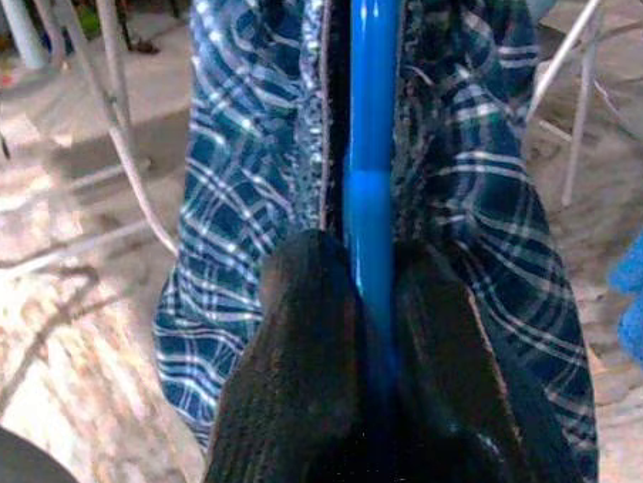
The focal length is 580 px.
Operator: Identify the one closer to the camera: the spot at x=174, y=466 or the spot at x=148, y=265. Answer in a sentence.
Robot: That's the spot at x=174, y=466.
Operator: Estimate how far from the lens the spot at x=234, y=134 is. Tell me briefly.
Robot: 15.2 centimetres from the camera.
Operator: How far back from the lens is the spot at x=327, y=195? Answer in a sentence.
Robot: Its depth is about 10.2 centimetres.
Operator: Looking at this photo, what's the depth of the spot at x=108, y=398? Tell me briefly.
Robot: 97.6 centimetres from the camera.
